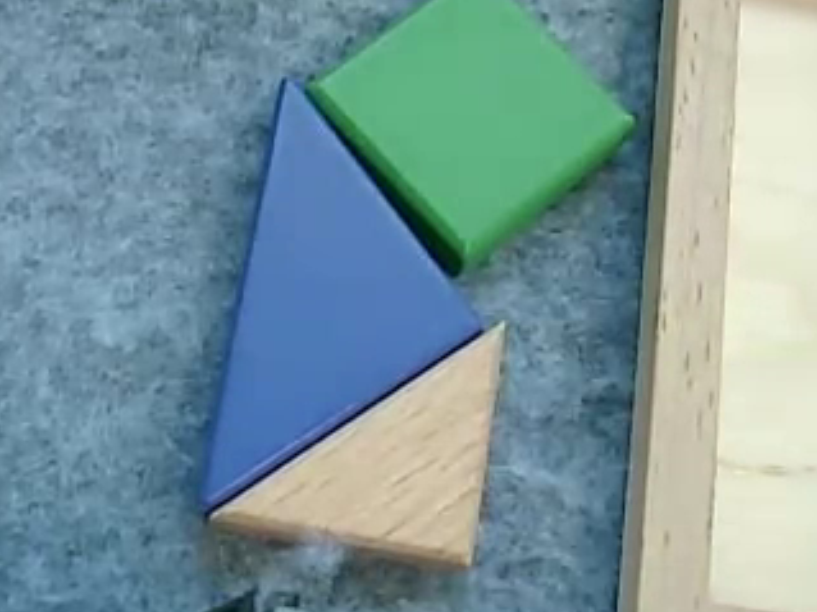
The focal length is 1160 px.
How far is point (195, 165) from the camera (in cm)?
16.1
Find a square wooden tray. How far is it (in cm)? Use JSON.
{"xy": [669, 313], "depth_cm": 16.0}
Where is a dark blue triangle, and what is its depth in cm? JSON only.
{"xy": [329, 303], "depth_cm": 15.2}
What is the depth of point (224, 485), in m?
0.145
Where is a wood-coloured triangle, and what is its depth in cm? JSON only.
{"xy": [390, 485], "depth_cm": 14.5}
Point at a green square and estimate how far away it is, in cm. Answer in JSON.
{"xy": [472, 111], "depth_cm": 16.0}
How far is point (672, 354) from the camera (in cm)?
15.9
